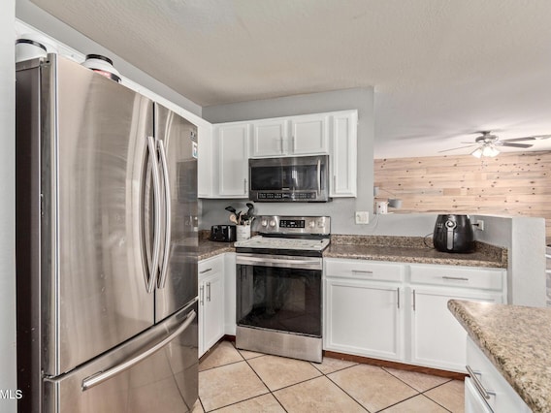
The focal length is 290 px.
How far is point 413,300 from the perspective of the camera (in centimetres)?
217

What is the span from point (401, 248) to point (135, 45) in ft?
8.82

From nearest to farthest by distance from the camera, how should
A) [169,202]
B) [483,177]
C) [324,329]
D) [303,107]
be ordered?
[169,202], [324,329], [303,107], [483,177]

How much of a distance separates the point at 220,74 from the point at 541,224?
2.57 meters

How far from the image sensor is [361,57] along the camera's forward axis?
226 centimetres

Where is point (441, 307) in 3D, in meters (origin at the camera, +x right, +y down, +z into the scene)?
(1.19, 0.73, 2.12)

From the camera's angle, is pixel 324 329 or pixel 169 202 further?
pixel 324 329

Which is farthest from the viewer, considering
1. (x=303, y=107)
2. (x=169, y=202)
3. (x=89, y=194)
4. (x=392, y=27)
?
(x=303, y=107)

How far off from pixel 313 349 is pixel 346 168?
1557mm

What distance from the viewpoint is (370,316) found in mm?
2267

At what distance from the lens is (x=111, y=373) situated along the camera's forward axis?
1.09 meters

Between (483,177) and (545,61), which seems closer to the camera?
(545,61)

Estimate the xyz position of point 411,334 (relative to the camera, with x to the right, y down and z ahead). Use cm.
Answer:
(100, 95, 218)

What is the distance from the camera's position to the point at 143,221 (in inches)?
49.4

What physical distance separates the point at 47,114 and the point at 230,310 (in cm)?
206

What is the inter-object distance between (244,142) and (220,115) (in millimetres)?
621

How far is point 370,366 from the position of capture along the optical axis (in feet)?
7.49

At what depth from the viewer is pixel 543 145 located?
18.2 feet

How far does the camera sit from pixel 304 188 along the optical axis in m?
2.67

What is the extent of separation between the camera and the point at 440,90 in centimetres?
299

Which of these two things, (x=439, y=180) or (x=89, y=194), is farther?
(x=439, y=180)

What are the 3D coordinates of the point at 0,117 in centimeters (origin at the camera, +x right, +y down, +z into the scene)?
(-86, -28, 87)

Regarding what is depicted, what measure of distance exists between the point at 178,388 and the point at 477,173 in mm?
6791
